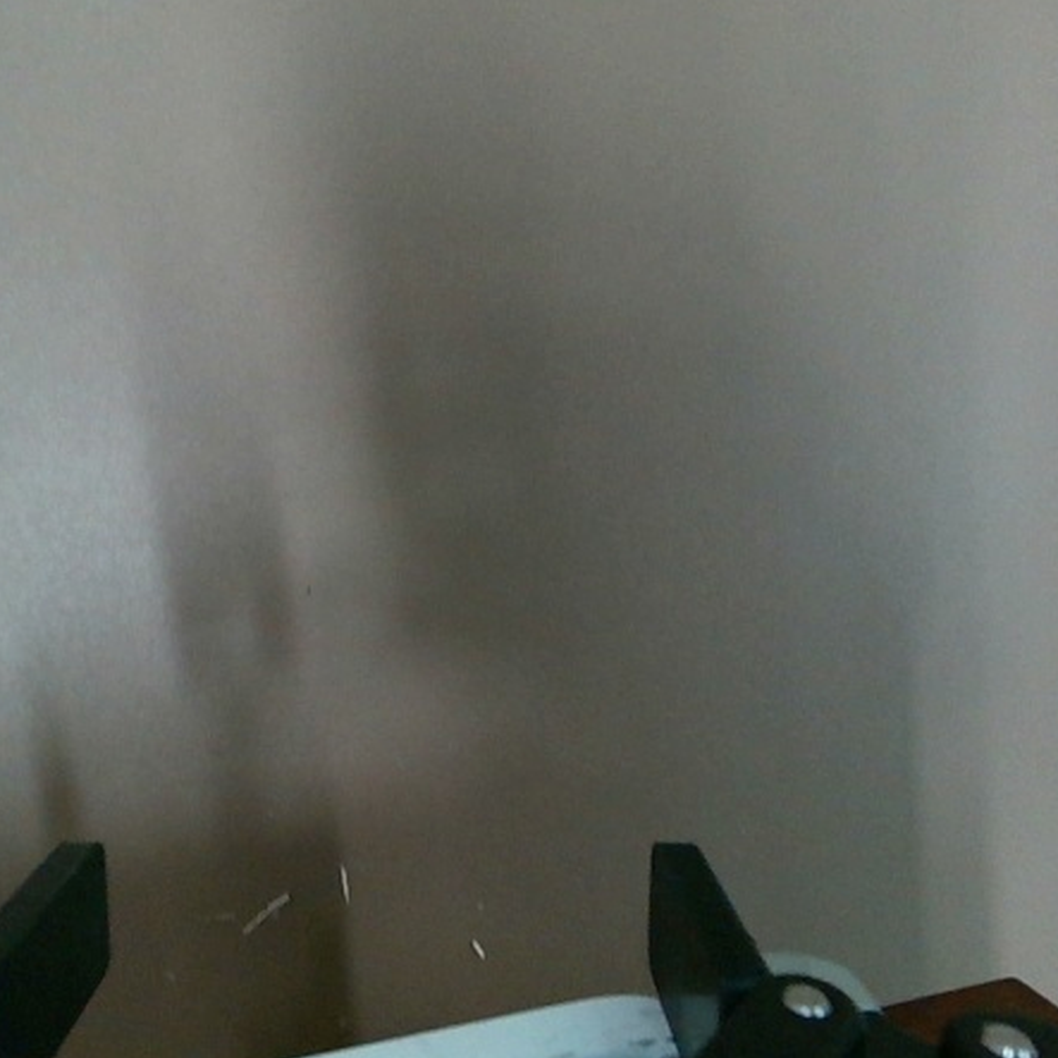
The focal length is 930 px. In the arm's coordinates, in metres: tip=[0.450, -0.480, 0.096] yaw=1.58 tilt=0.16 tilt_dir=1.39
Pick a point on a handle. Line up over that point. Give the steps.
Handle: at (478, 1047)
Going straight down, the gripper lands at: (345, 694)
Offset right in the picture ≈ 0.011 m
Offset up in the picture ≈ -0.012 m
Picture right, in the arm's axes = (cos(yaw), sin(yaw)) = (cos(1.58), sin(1.58)) = (-0.009, 1.000)
Picture up, in the arm's axes = (-sin(yaw), cos(yaw)) = (-1.000, -0.009)
Move = offset right × picture right + offset up × picture up = 0.011 × (-0.009, 1.000) + (-0.012) × (-1.000, -0.009) = (0.012, 0.011) m
Goal = tip + move = (0.450, -0.480) + (0.012, 0.011) = (0.462, -0.469) m
Distance to move = √(0.012² + 0.011²) = 0.016 m
Lined up to begin with (within 0.02 m)? 0.016 < 0.02, so yes
